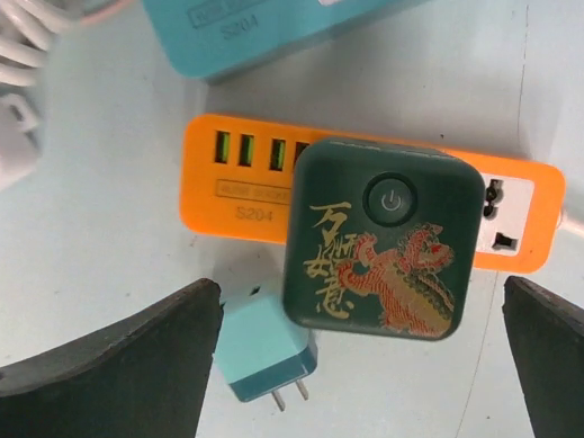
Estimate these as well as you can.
If the image gets a direction arrow showing which way the plug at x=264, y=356 must move to reach the gripper, does it point right or left?
right
If I widen the canvas only on the side where the plug lies relative to the gripper, do I extend the left or right edge?
left
If the image is covered over from the bottom upward, is the plug hidden before the teal power strip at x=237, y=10?
yes
